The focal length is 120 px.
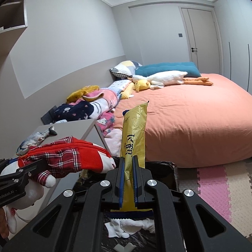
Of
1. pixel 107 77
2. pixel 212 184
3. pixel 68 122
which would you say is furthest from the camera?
pixel 107 77

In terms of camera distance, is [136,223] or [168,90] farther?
[168,90]

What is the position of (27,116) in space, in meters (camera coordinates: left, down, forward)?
(0.634, -0.069, 0.566)

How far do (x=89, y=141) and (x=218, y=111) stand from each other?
3.172ft

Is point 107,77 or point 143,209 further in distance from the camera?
point 107,77

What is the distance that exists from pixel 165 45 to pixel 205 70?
1.162m

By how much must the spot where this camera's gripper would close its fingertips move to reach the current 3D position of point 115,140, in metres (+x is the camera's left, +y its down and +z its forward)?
(0.071, 0.053, 0.660)

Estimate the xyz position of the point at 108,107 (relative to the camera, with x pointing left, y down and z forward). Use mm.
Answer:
(147, -160, 1018)

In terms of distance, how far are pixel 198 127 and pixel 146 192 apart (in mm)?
816

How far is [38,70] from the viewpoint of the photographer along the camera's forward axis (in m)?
0.612

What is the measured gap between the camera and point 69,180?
0.325m

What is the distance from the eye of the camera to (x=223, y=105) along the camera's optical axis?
2.606ft

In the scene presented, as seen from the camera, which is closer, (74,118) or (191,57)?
(74,118)

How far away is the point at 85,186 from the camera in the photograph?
14.89 inches

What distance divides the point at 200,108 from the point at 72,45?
53.44 inches

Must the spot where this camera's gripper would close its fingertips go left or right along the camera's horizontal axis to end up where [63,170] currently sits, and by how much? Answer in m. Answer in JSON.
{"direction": "left", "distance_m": 0.095}

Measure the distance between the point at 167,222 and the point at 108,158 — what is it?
0.545 feet

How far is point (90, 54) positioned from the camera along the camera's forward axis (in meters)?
1.238

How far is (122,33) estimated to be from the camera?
2.207m

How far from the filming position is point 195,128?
72.6cm

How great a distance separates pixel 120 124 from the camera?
0.919 m

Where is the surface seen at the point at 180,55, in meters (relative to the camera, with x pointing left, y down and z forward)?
(-1.254, -1.678, 2.228)

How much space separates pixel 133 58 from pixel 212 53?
2.017 metres

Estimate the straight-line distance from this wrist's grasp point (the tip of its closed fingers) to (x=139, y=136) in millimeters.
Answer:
33

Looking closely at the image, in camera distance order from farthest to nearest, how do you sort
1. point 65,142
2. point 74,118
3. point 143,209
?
point 74,118 → point 65,142 → point 143,209

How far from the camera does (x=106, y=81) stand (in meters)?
1.626

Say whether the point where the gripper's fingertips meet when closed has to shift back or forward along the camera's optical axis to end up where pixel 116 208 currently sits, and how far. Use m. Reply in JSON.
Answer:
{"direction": "back", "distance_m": 0.065}
